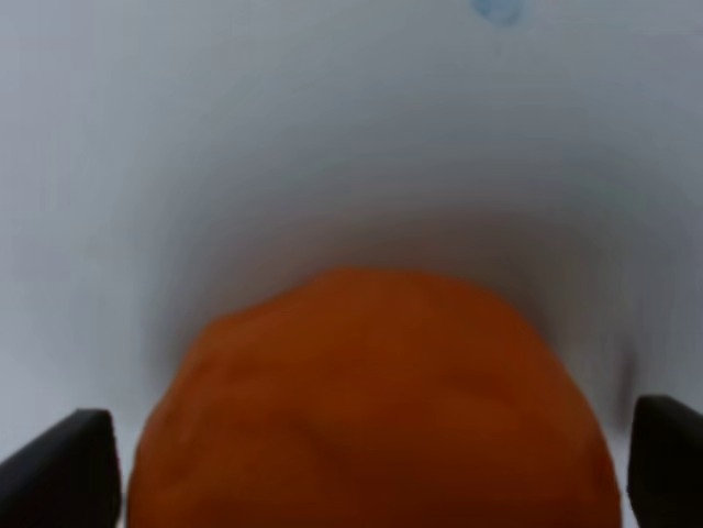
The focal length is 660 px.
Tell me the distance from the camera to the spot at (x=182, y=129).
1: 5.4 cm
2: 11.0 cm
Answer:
2
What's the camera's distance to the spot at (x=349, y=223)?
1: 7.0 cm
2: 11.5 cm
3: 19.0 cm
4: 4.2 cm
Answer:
2
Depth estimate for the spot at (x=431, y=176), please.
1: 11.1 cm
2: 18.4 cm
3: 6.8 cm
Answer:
1
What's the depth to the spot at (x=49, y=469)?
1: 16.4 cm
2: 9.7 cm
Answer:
2
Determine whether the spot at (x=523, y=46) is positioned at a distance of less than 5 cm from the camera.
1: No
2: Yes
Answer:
1
